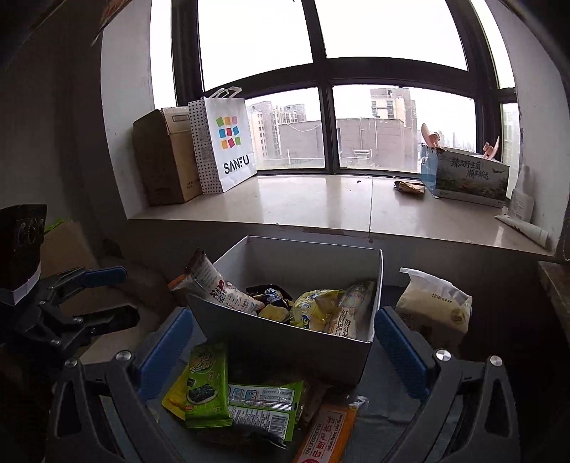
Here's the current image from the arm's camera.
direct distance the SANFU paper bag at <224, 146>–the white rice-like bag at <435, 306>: 874 millimeters
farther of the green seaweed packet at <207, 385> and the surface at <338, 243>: the surface at <338, 243>
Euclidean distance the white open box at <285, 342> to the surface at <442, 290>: 262 millimeters
